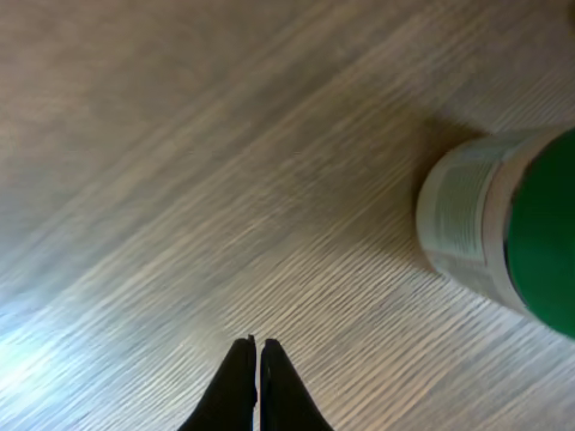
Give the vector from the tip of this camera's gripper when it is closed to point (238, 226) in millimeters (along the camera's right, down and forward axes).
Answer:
(-14, -30, 74)

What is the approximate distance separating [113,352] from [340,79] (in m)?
0.156

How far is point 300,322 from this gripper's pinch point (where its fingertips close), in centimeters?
8.4

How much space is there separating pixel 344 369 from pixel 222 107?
13.0 centimetres

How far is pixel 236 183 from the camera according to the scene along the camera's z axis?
0.167 metres

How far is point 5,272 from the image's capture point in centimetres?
15.6

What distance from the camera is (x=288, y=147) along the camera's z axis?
6.66 inches

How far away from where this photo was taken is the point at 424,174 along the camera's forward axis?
179 mm

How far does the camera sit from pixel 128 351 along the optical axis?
0.166 meters

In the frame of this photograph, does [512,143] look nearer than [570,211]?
No

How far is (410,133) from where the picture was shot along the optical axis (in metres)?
0.176

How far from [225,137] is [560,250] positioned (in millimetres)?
121

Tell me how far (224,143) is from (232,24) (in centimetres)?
5.0

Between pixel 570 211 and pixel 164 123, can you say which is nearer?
pixel 570 211

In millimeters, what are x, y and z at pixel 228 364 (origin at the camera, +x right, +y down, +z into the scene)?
(-12, 30, 76)

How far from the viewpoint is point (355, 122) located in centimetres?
17.2

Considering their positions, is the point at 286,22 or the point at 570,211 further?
the point at 286,22

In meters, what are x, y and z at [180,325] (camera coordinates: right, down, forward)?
(-0.048, 0.048, 0.169)

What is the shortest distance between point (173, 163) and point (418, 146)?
108 mm

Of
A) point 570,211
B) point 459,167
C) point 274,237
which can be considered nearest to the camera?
point 570,211

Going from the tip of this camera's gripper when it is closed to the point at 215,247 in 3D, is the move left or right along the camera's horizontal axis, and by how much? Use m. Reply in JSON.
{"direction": "left", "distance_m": 0.024}

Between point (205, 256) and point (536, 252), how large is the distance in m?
0.118

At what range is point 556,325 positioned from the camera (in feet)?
0.367

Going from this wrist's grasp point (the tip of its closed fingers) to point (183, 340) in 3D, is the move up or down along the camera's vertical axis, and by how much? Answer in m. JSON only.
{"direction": "down", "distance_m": 0.021}

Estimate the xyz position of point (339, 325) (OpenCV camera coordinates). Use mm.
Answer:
(23, 50, 179)

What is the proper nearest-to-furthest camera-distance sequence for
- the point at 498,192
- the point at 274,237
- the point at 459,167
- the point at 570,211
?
the point at 570,211
the point at 498,192
the point at 459,167
the point at 274,237

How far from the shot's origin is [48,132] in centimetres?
15.4
